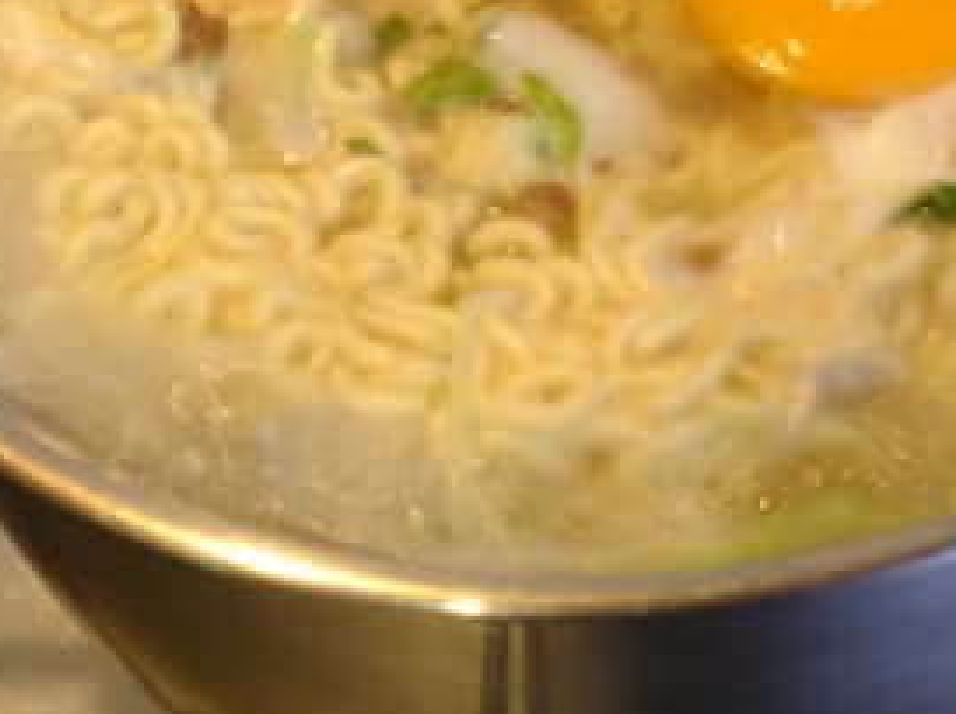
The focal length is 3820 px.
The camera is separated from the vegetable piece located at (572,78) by 40.3 centimetres.
